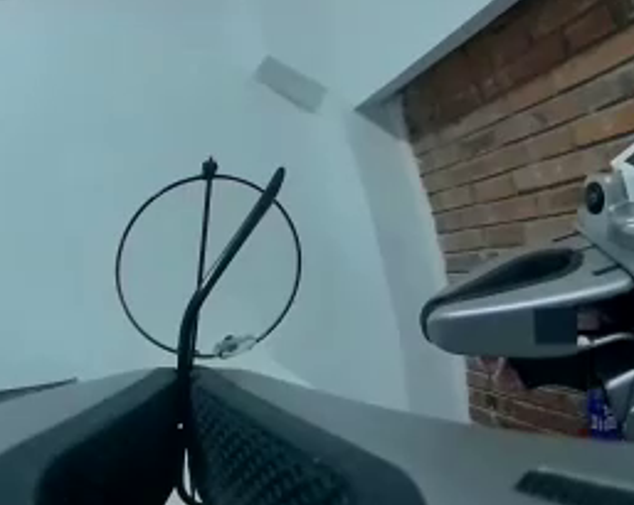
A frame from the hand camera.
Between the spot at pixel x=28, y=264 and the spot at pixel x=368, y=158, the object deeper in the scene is the spot at pixel x=368, y=158.
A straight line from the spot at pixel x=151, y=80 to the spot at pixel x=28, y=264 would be 716 mm long.
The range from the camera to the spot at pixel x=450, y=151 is 1123 mm.
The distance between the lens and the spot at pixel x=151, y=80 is 1042 mm.
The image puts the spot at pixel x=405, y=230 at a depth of 1214 mm.
